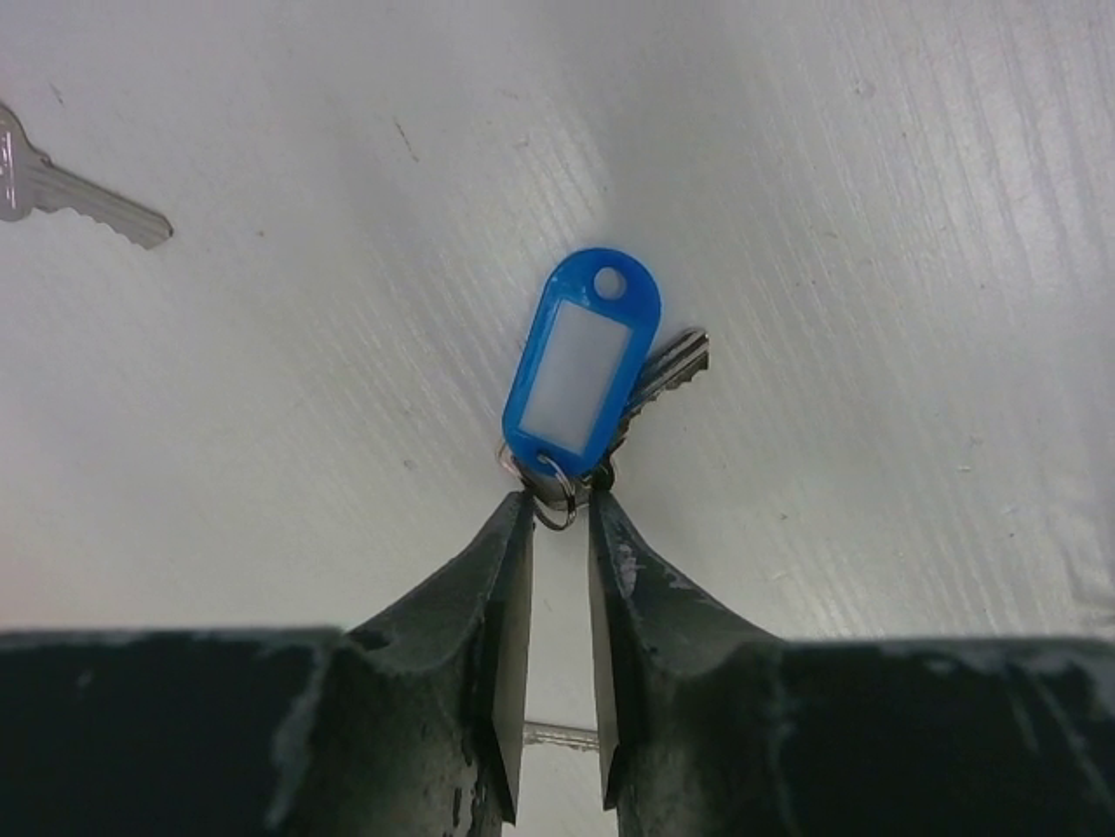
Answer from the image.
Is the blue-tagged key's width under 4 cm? Yes
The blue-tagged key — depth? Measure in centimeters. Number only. 12.4
